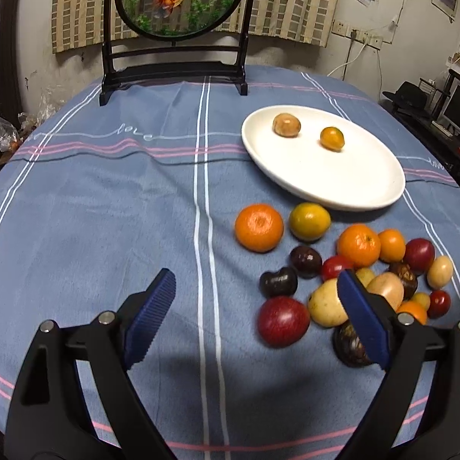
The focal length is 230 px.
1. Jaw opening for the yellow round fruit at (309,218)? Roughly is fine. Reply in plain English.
39 millimeters wide.
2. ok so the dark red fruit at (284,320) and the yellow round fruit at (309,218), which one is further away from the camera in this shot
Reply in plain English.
Probably the yellow round fruit.
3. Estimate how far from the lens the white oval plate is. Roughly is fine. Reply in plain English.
Its depth is about 328 millimeters.
